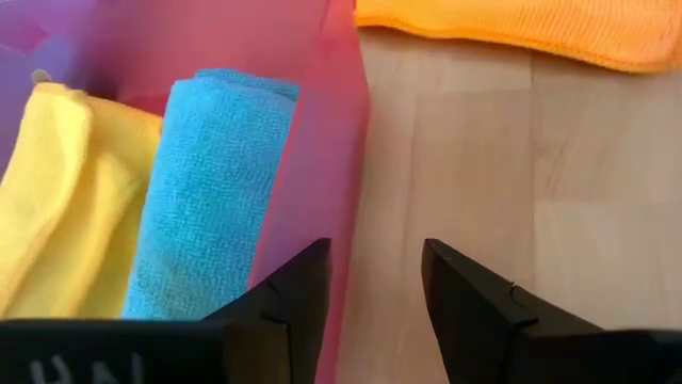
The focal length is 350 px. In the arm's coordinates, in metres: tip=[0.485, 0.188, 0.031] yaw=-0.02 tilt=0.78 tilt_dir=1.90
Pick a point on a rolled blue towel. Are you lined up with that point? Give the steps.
Rolled blue towel: pixel (207, 192)
Spot straight below the gripper: (394, 269)
Gap right in the image ≈ -0.055 m
Gap up in the image ≈ 0.022 m
Image right, in the arm's axes = (cos(yaw), sin(yaw)) = (cos(-0.02), sin(-0.02)) = (1.000, -0.020)
Image up, in the arm's axes = (-sin(yaw), cos(yaw)) = (0.020, 1.000)
Move = gap right * image right + gap up * image up = -0.055 * (1.000, -0.020) + 0.022 * (0.020, 1.000) = (-0.055, 0.023) m
Goal = tip + move = (0.485, 0.188) + (-0.055, 0.023) = (0.430, 0.211) m
Distance to move = sqrt((-0.055)^2 + 0.023^2) = 0.060 m
Lined up (within 0.02 m)? 0.060 >= 0.02, so no
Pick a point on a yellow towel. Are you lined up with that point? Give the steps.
Yellow towel: pixel (63, 203)
Spot straight below the gripper: (394, 269)
Gap right in the image ≈ -0.111 m
Gap up in the image ≈ 0.021 m
Image right, in the arm's axes = (cos(yaw), sin(yaw)) = (cos(-0.02), sin(-0.02)) = (1.000, -0.020)
Image up, in the arm's axes = (-sin(yaw), cos(yaw)) = (0.020, 1.000)
Move = gap right * image right + gap up * image up = -0.111 * (1.000, -0.020) + 0.021 * (0.020, 1.000) = (-0.111, 0.023) m
Goal = tip + move = (0.485, 0.188) + (-0.111, 0.023) = (0.374, 0.211) m
Distance to move = sqrt((-0.111)^2 + 0.023^2) = 0.113 m
Lined up (within 0.02 m)? 0.113 >= 0.02, so no
